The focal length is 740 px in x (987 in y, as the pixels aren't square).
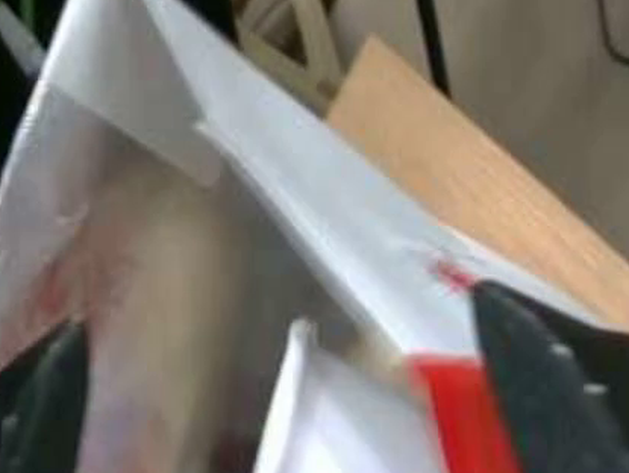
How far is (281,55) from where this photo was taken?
5.139 feet

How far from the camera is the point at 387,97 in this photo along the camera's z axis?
2.063 feet

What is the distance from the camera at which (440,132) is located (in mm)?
595

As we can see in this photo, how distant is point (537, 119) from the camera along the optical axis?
1389 millimetres
